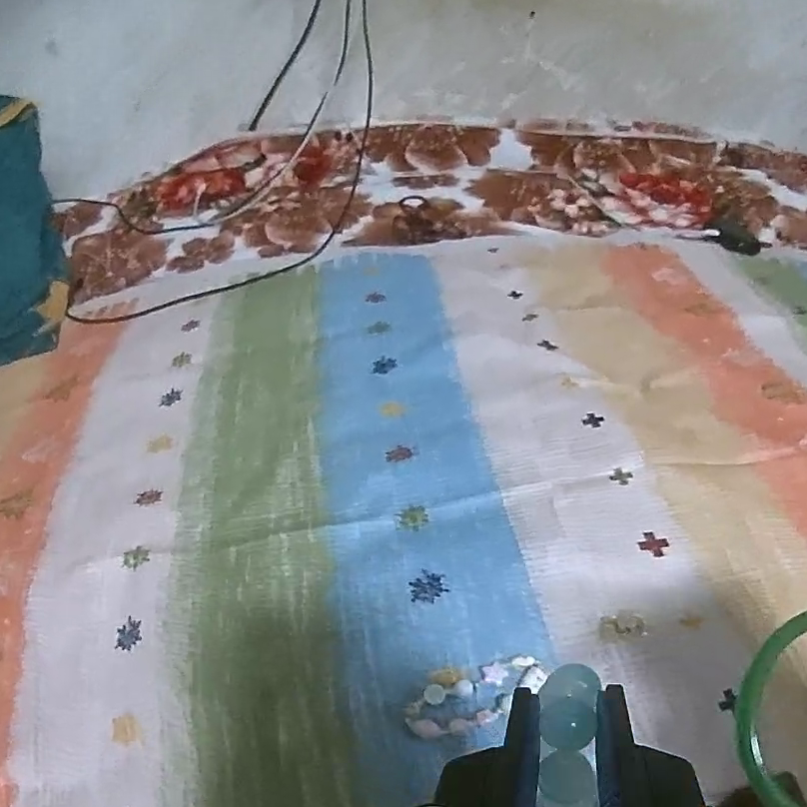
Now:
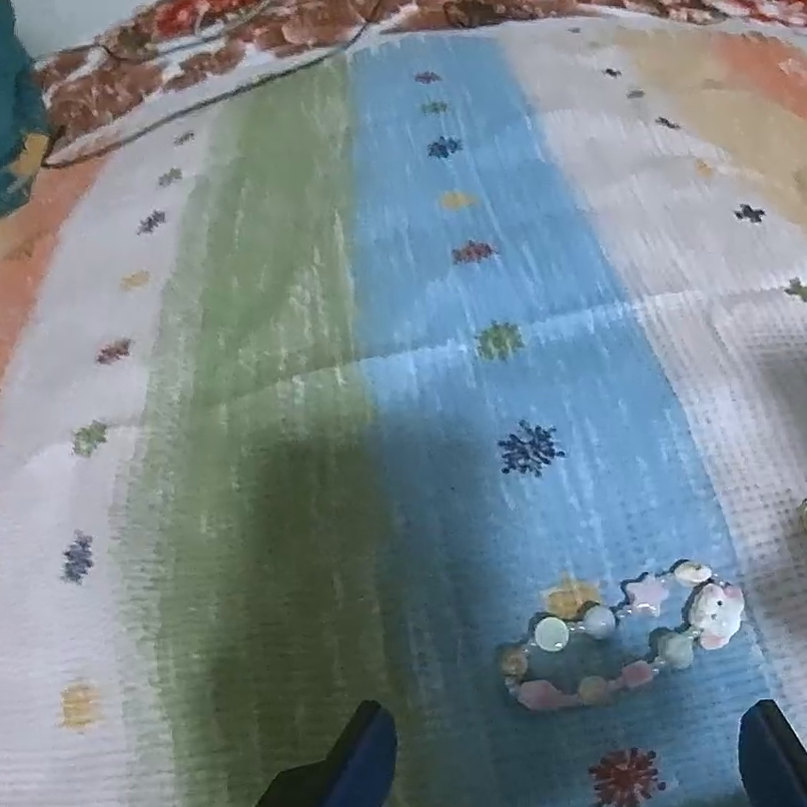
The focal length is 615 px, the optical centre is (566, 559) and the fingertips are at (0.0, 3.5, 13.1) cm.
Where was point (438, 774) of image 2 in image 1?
[364, 774]
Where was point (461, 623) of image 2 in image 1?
[381, 689]
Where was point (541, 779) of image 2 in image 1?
[426, 778]
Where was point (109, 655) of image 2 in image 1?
[152, 700]
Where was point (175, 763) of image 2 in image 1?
[197, 770]
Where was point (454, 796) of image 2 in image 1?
[373, 787]
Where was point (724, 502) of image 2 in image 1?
[548, 620]
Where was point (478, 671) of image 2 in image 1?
[390, 716]
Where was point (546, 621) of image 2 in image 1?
[432, 686]
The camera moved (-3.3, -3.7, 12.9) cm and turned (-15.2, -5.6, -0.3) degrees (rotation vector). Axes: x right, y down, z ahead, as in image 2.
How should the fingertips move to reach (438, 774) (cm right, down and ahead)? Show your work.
Same point in image 1: (364, 774)
Lens distortion: too large to triangulate
Depth by eye ≈ 17.1 cm
Right of the camera ≈ -3.8 cm
Down from the camera ≈ 6.4 cm
From the fingertips = (right, down, depth) - fingertips = (-3.8, 6.4, 17.1) - (0.0, 3.5, 13.1) = (-3.8, 2.9, 4.0) cm
If I closed now, would that point be between the fingertips? no
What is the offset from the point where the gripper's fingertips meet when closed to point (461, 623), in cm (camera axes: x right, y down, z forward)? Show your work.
Same point in image 1: (381, 689)
Lens distortion: too large to triangulate
Depth by eye ≈ 19.3 cm
Right of the camera = (x - centre x) · depth / focal length = (461 - 566) · 19.3 / 615 = -3.3 cm
Down from the camera = (y - centre y) · depth / focal length = (623 - 559) · 19.3 / 615 = 2.0 cm
From the fingertips = (right, down, depth) - fingertips = (-3.3, 2.0, 19.3) - (0.0, 3.5, 13.1) = (-3.3, -1.5, 6.2) cm
If I closed now, would that point be between the fingertips? no
